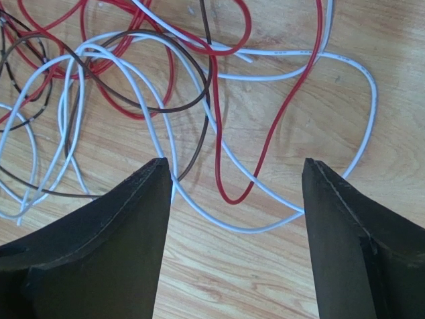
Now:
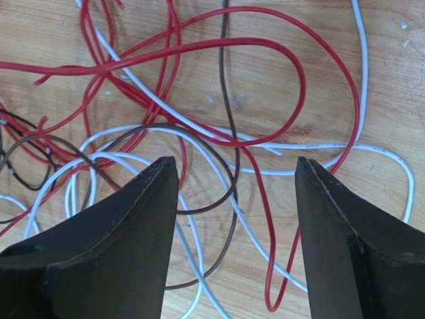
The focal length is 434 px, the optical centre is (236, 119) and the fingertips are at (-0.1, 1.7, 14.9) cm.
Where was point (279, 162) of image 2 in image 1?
[250, 70]
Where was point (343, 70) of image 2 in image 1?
out of view
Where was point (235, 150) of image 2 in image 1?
[210, 57]
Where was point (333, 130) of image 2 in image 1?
[301, 40]
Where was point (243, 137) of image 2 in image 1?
[219, 46]
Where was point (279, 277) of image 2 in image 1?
[247, 179]
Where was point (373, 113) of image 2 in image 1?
[338, 22]
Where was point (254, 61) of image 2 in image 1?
out of view
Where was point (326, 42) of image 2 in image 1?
out of view
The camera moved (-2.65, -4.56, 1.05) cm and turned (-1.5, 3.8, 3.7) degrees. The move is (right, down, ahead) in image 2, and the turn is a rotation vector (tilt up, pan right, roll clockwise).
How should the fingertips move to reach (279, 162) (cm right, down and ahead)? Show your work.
Same point in image 1: (250, 70)
Lens distortion: small
Without the rotation = (250, 70) rotated by (1.5, -3.8, -3.7) degrees = (218, 59)
Disparity in y = 59 − 162 = -103 px
Pixels from centre = 59 − 119 = -60 px
Depth = (focal length × move down − pixels from centre × move ahead) ÷ disparity = (434 × (-4.56) − (-60) × 1.05) ÷ (-103) = (-1979.04 − (-63)) ÷ (-103) = -1916.04 ÷ (-103) = 18.6 cm
Right of the camera = (x − centre x) × depth ÷ focal length = (279 − 236) × 18.6 ÷ 434 = 1.8 cm
Down from the camera = (y − centre y) × depth ÷ focal length = (162 − 119) × 18.6 ÷ 434 = 1.8 cm
From the fingertips = (right, down, depth) − fingertips = (1.8, 1.8, 18.6) − (-0.1, 1.7, 14.9) = (1.9, 0.1, 3.7) cm
Between the fingers? no
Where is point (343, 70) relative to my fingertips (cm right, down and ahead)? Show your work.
Same point in image 1: out of view, so can't triangulate
Depth ≈ 15.5 cm
Right of the camera = (x − centre x) × depth ÷ focal length = (343 − 236) × 15.5 ÷ 434 = 3.8 cm
Down from the camera = (y − centre y) × depth ÷ focal length = (70 − 119) × 15.5 ÷ 434 = -1.8 cm
From the fingertips = (right, down, depth) − fingertips = (3.8, -1.8, 15.5) − (-0.1, 1.7, 14.9) = (3.9, -3.5, 0.6) cm
Between the fingers? no
